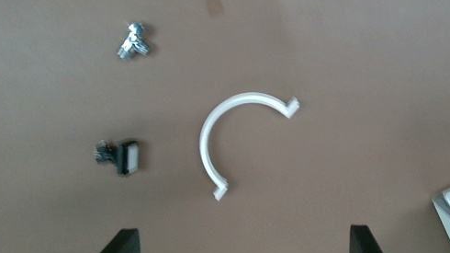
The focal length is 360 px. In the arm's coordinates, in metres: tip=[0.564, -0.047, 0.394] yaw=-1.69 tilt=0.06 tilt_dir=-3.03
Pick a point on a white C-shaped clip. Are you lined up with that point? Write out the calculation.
White C-shaped clip: at (287, 109)
Going straight down, the gripper lands at: (259, 103)
Gap right in the picture ≈ 0.044 m
Gap up in the picture ≈ -0.009 m
Picture right, in the arm's axes = (cos(yaw), sin(yaw)) = (cos(-1.69), sin(-1.69)) = (-0.119, -0.993)
Picture up, in the arm's axes = (-sin(yaw), cos(yaw)) = (0.993, -0.119)
Move = gap right × picture right + gap up × picture up = 0.044 × (-0.119, -0.993) + (-0.009) × (0.993, -0.119) = (-0.014, -0.043) m
Target = tip + move = (0.564, -0.047) + (-0.014, -0.043) = (0.550, -0.090) m
Distance to move = √((-0.014)² + (-0.043)²) = 0.045 m
Lined up (within 0.02 m)? 0.045 ≥ 0.02, so no
